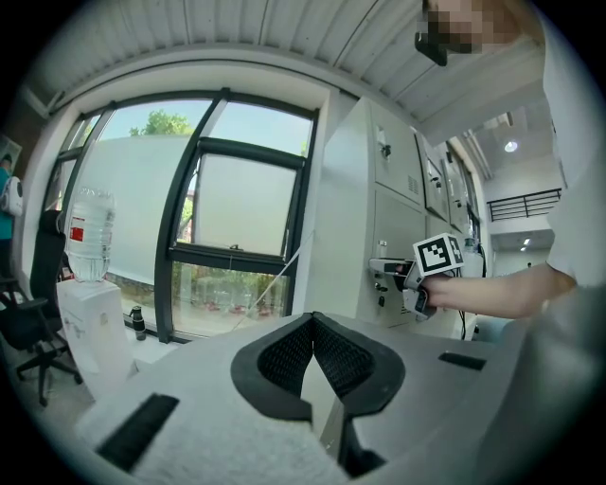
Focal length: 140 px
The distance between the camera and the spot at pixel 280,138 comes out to 1.07 m.
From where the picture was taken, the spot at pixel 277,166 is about 1.08 m away.
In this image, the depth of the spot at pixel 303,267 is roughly 0.84 m.
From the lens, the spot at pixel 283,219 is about 1.10 m away.
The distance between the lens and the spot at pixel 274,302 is 1.04 m.
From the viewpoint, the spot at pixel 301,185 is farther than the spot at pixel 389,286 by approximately 0.65 m.
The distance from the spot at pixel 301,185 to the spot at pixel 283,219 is 0.30 m.
